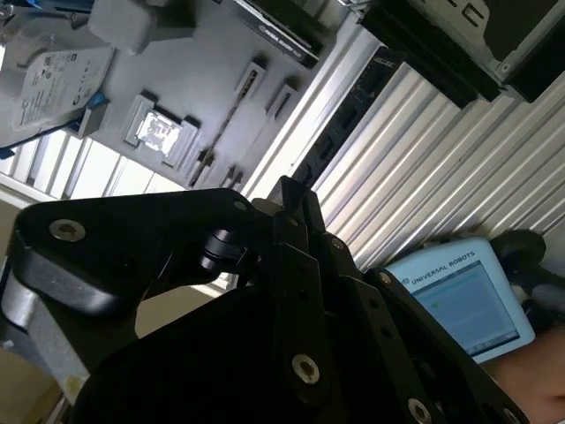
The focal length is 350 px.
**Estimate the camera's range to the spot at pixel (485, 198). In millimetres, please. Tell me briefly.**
Around 410 millimeters.

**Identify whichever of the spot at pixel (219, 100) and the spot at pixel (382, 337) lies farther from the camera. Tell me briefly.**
Farther: the spot at pixel (219, 100)

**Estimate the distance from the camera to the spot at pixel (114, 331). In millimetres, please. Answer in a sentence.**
I'd estimate 67 millimeters.

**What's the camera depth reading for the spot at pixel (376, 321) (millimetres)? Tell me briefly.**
About 82 millimeters from the camera.

